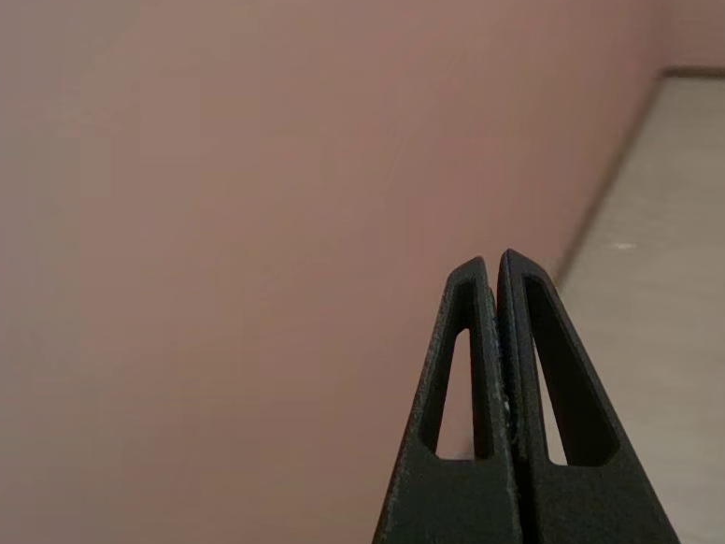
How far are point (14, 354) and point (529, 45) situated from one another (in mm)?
880

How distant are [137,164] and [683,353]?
1046mm

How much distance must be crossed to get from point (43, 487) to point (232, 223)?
215 millimetres

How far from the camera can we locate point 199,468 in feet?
1.590

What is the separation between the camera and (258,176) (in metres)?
0.499

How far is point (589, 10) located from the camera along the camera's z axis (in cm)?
123.6

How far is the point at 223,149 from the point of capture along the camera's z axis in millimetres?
464

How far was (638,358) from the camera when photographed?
43.49 inches

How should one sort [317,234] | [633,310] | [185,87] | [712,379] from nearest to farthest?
1. [185,87]
2. [317,234]
3. [712,379]
4. [633,310]

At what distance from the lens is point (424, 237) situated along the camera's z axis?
0.756m

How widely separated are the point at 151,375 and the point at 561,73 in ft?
3.236

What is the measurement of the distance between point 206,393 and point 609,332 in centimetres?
94.2

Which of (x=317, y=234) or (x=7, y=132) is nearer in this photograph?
(x=7, y=132)

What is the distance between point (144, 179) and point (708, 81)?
2214 millimetres

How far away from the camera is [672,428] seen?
0.957 m

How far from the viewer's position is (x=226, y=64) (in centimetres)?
45.5

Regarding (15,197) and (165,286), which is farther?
(165,286)

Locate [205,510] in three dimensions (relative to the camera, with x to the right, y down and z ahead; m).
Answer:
(-0.124, 0.193, 0.495)

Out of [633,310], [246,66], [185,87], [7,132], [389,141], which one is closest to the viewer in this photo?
[7,132]

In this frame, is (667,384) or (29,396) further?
(667,384)

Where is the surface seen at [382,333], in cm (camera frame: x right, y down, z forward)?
(2.7, 7.1, 69.8)

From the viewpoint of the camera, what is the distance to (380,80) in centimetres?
62.7

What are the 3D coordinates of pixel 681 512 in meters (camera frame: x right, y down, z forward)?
(0.482, 0.364, 0.832)
